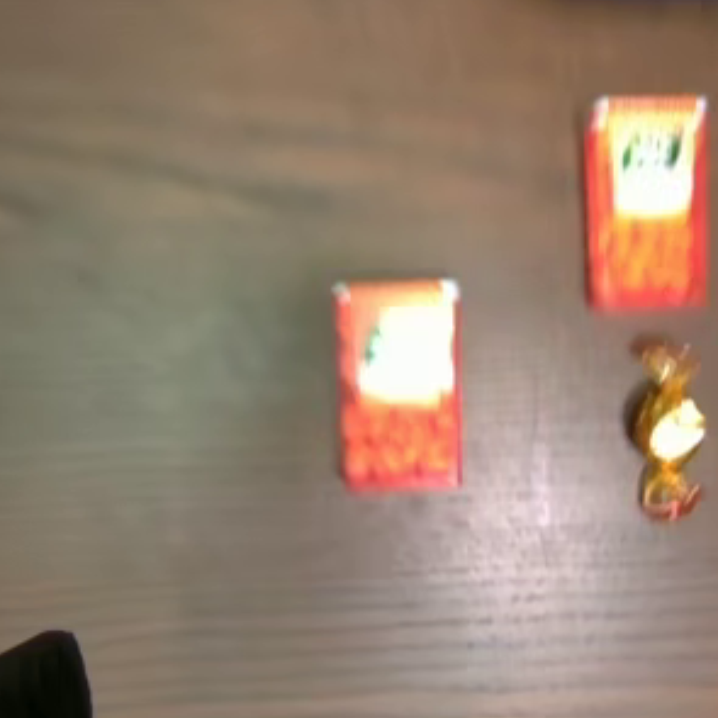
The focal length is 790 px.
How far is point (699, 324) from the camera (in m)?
0.28
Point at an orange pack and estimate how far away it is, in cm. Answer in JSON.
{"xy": [648, 249], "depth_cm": 26.6}
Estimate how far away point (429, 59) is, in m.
0.26
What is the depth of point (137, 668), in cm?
25.5
